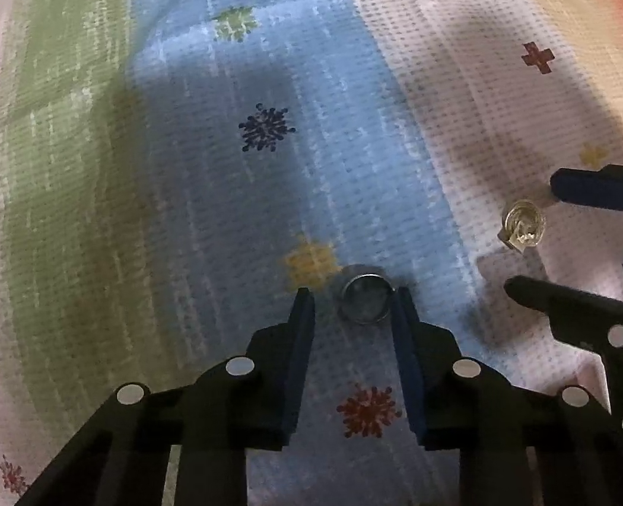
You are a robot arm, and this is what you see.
Need depth of the patchwork cloth at pixel (204, 68) from the camera. Reply in plain English.
14.4 centimetres.
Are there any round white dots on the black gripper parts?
Yes, there are round white dots on the black gripper parts.
How far back from the lens is the spot at (169, 383)? Reply in plain English.
It's roughly 12.5 centimetres from the lens.
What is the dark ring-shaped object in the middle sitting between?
It is between the tips of two black gripper fingers.
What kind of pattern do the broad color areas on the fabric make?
Wide colored stripes
